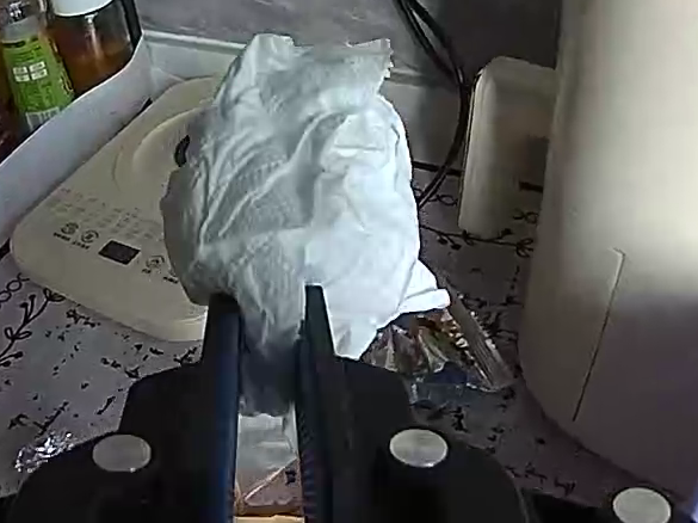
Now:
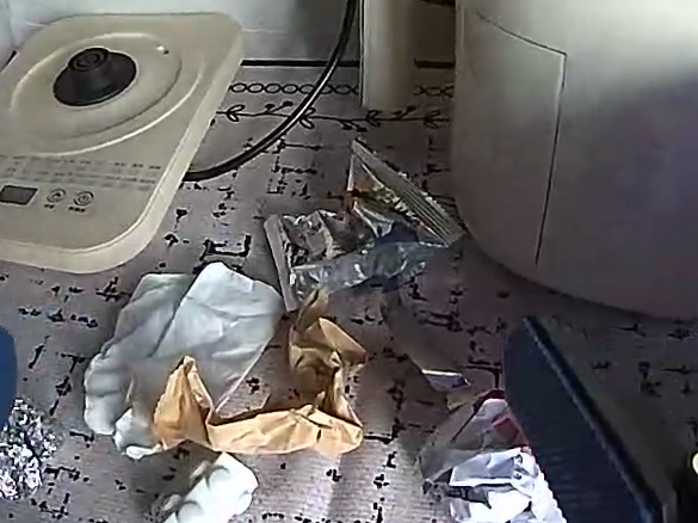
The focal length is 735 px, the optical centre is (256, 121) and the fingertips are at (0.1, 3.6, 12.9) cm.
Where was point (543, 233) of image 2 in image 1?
[581, 402]
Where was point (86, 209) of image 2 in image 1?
[179, 281]
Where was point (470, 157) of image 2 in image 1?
[535, 313]
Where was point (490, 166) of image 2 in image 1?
[547, 331]
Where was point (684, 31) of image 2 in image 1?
out of view
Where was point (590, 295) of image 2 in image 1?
[615, 459]
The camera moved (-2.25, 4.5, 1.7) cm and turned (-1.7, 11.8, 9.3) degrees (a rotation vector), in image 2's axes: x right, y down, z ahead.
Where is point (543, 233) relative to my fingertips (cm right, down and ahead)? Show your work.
Same point in image 1: (581, 402)
Lens distortion: too large to triangulate
Depth ≈ 29.2 cm
Right of the camera ≈ 12.2 cm
Down from the camera ≈ 4.7 cm
Offset = (right, down, depth) - fingertips = (12.2, 4.7, 29.2) - (0.1, 3.6, 12.9) = (12.1, 1.1, 16.3) cm
Between the fingers? no
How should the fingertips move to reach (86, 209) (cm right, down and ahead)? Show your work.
Same point in image 1: (179, 281)
Lens distortion: small
Corrected for the turn = (179, 281) rotated by (1.7, -11.8, -9.3) degrees = (49, 288)
Disparity in y = 288 - 209 = 79 px
Pixels from centre = 288 - 121 = 167 px
Depth = (focal length · move down - pixels from centre · move ahead) / disparity = (735 · 4.5 - 167 · 1.7) / 79 = (3307.5 - 283.9) / 79 = 3023.6 / 79 = 38.3 cm
Right of the camera ≈ -9.1 cm
Down from the camera ≈ 4.7 cm
Offset = (right, down, depth) - fingertips = (-9.1, 4.7, 38.3) - (0.1, 3.6, 12.9) = (-9.2, 1.1, 25.4) cm
Between the fingers? no
